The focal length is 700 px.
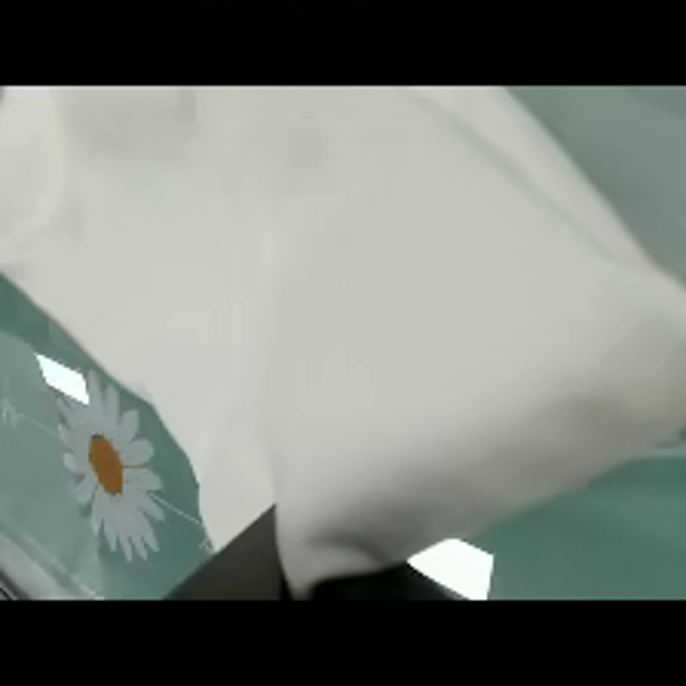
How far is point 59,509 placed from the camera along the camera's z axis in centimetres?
52.1

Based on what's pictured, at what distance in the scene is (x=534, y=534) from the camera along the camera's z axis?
0.686 ft

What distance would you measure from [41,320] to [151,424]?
12.7 cm

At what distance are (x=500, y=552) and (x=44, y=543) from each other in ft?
1.455

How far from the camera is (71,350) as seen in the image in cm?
43.0

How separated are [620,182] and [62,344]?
35.1 centimetres

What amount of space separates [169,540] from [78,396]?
0.372ft

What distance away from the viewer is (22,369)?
50.2 centimetres

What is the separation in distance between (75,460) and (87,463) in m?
0.019

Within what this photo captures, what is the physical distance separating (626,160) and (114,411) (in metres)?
0.314

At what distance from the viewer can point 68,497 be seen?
1.640ft

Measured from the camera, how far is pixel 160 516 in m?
0.399

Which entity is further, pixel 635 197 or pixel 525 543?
pixel 525 543

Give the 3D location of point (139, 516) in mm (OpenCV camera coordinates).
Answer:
(-95, 80, 421)

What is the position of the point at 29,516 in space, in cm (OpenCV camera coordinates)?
(-22.1, 11.0, 57.8)

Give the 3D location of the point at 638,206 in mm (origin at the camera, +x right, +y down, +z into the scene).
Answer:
(79, -41, 164)

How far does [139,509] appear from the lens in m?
0.418

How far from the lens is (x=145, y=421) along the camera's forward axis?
0.384 metres

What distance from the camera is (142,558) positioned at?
433 millimetres
